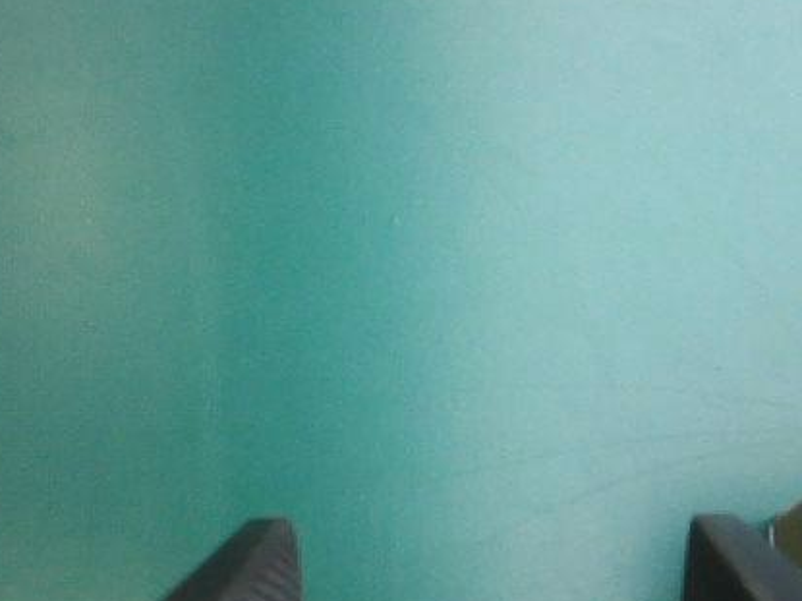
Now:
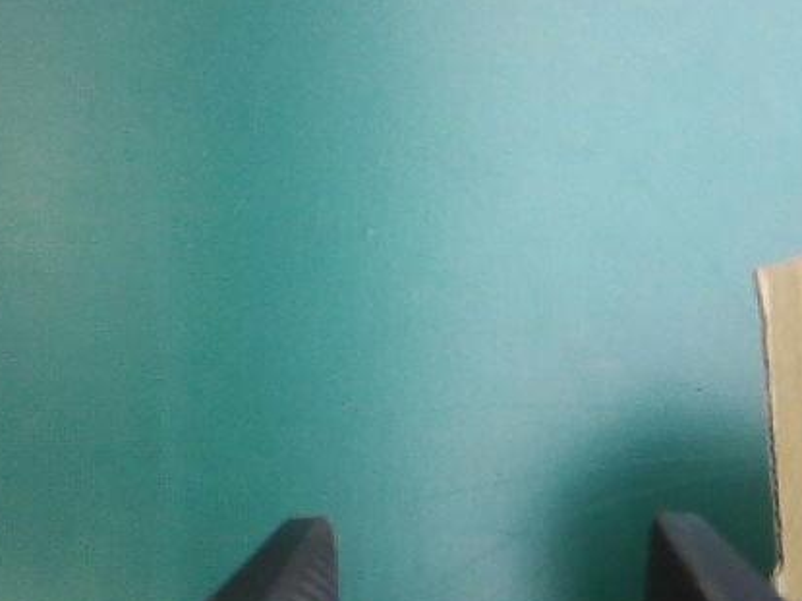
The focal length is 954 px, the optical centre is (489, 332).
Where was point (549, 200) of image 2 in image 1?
[566, 187]
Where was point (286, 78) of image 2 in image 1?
[312, 76]
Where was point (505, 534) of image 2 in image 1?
[528, 508]
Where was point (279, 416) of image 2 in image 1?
[310, 398]
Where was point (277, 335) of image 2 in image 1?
[307, 321]
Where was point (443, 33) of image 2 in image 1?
[461, 30]
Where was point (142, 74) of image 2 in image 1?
[174, 75]
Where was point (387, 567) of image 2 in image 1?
[416, 540]
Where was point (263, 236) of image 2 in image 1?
[292, 227]
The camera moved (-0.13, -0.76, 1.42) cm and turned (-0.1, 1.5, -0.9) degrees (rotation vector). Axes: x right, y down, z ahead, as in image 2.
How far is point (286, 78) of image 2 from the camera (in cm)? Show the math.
Same point in image 1: (312, 76)
Lens distortion: small
Corrected for the turn = (312, 76) rotated by (0.1, -1.5, 0.9) degrees = (290, 70)
Shift in y = 70 - 78 = -8 px, too small to triangulate
Depth ~ 38.5 cm
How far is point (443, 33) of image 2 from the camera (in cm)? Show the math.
Same point in image 1: (461, 30)
Lens distortion: small
Corrected for the turn = (461, 30) rotated by (0.1, -1.5, 0.9) degrees = (441, 27)
Shift in y = 27 - 33 = -6 px, too small to triangulate
Depth ~ 39.8 cm
